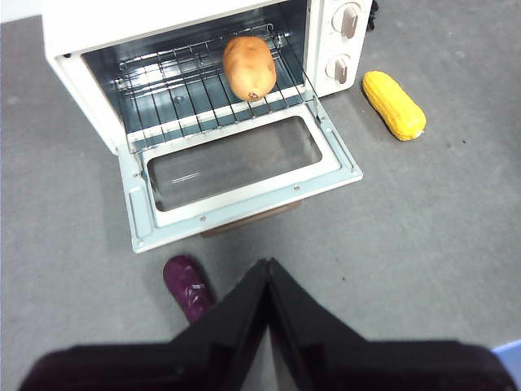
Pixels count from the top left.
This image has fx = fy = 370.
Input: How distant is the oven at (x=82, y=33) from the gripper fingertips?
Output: around 0.357 m
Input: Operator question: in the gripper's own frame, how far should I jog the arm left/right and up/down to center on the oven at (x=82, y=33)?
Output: 0.182 m to the left, 0.093 m up
